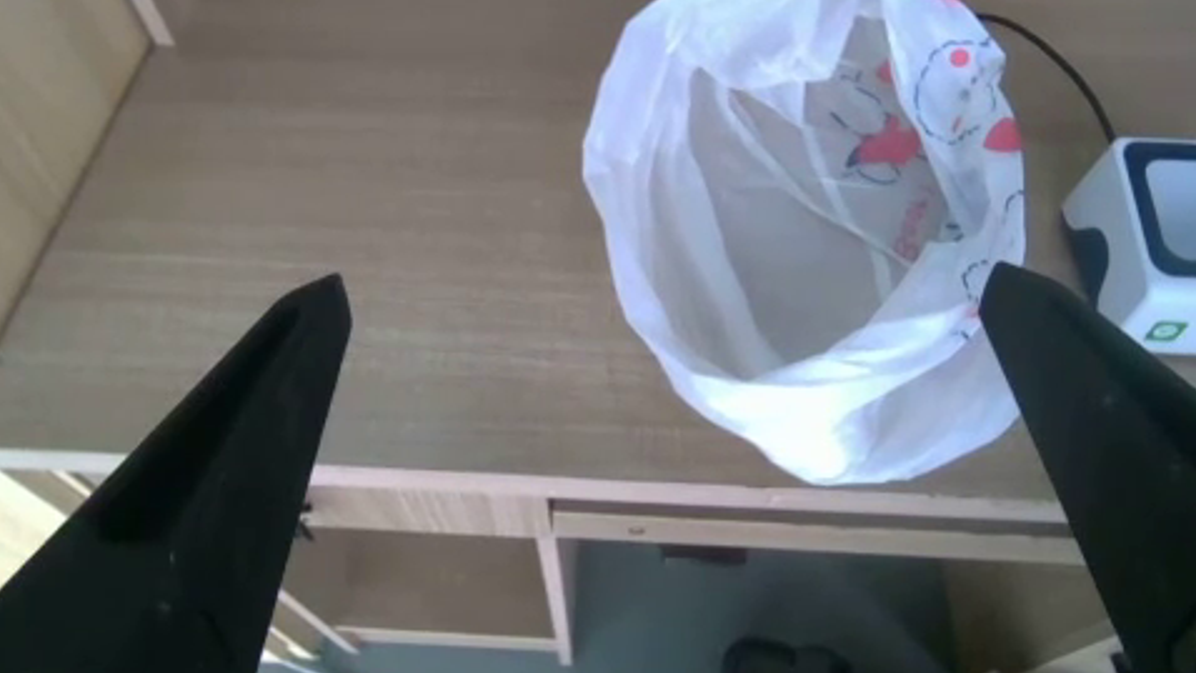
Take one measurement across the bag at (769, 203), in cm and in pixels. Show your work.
Real size ≈ 22.3 cm
Endpoints: (596, 203), (1022, 203)
Size in pixels = 1022 - 596 = 426 px
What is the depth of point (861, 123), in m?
0.562
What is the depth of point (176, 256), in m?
0.511
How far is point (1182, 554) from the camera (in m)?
0.084
